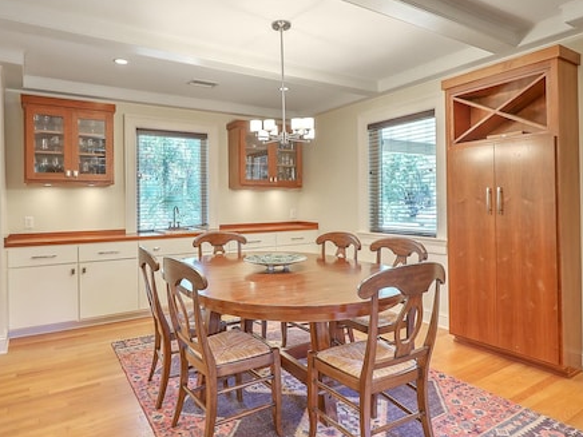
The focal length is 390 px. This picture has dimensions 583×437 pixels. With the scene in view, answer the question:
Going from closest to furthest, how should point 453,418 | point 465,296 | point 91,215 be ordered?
point 453,418
point 465,296
point 91,215

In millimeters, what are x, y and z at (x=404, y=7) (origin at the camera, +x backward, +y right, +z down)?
(-2389, 677, -1282)

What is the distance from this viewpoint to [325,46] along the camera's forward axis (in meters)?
3.32

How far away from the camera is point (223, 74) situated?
12.0 ft

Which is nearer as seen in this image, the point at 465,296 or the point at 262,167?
the point at 465,296

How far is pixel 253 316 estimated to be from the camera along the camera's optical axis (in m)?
1.88

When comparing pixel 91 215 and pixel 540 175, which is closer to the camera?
pixel 540 175

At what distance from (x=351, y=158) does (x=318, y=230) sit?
1.12 meters

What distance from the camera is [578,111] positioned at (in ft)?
9.82

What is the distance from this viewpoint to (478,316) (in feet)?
11.0

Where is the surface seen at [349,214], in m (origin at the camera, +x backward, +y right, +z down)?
(-4.90, 0.70, -0.06)

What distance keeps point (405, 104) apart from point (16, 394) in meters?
4.16

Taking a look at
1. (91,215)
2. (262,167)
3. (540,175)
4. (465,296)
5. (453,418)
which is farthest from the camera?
(262,167)

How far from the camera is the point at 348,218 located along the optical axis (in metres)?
4.92

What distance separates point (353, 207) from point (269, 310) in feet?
10.3

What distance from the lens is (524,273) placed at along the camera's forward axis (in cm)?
304

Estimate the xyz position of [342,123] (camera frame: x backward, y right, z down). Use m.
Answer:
(-4.97, 0.63, -1.20)

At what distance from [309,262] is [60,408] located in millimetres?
1865

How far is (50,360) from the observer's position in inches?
121

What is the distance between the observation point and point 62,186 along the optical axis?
4.05 metres

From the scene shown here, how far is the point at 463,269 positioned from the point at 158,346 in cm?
251

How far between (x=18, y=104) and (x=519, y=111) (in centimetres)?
467
